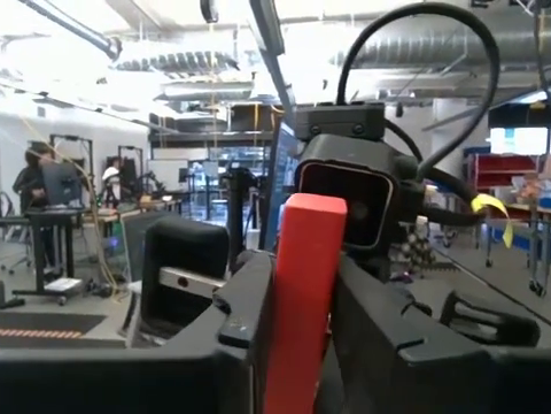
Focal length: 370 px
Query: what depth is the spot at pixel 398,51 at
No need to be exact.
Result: 3.7 m
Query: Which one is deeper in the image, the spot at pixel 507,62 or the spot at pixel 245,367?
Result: The spot at pixel 507,62
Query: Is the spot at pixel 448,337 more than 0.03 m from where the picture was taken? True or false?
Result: True
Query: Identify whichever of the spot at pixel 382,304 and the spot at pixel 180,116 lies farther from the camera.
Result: The spot at pixel 180,116
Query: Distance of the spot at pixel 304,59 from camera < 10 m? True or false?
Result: True
